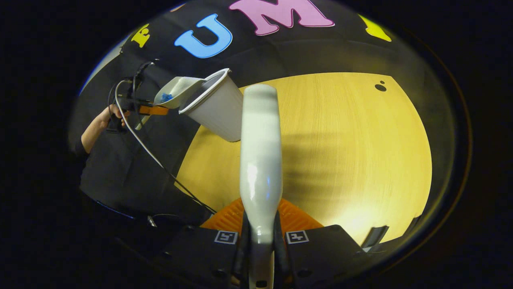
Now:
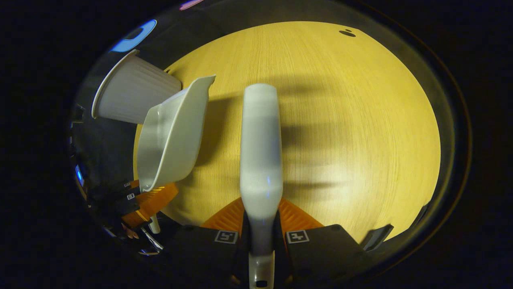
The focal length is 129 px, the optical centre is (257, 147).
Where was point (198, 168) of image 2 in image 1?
hidden
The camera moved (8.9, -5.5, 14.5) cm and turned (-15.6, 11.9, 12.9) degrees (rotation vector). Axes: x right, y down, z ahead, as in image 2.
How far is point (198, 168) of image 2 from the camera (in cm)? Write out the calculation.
Match in image 1: hidden, so can't triangulate
Estimated depth: about 22.1 cm
